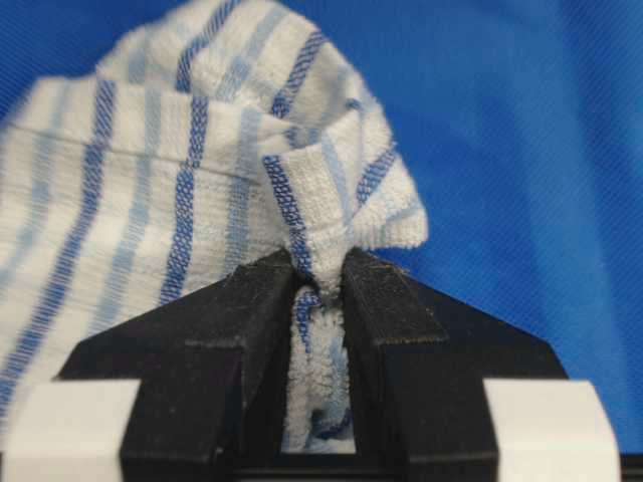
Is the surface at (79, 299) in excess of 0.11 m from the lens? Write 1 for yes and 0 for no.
1
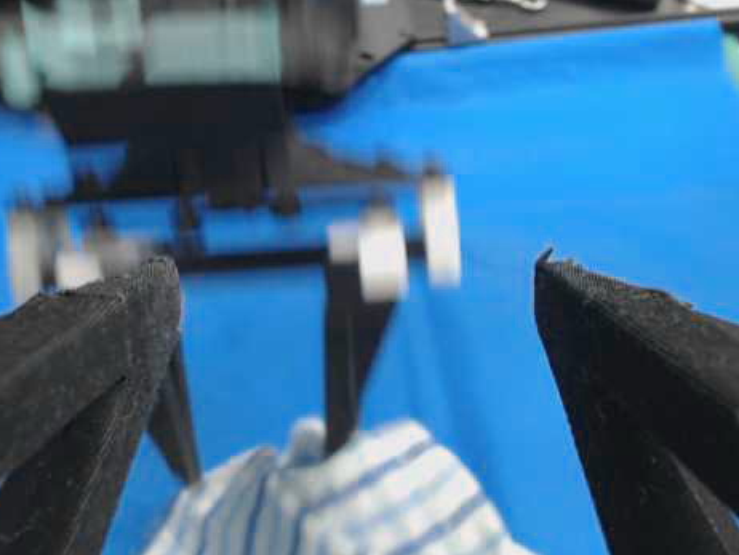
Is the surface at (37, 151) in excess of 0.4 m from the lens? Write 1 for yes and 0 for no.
1
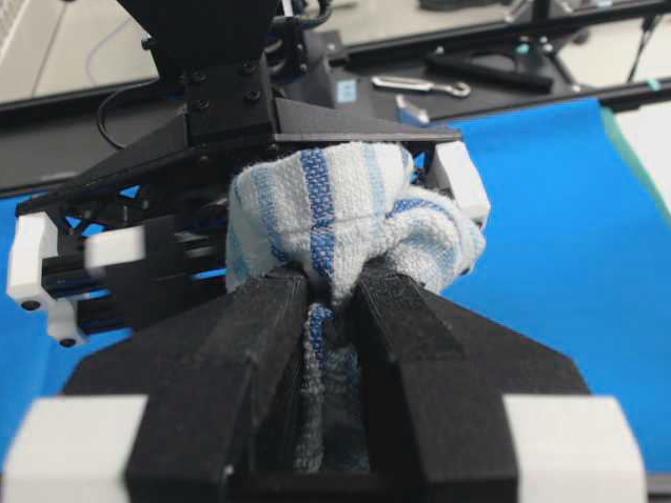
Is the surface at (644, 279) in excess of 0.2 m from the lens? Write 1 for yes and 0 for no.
1
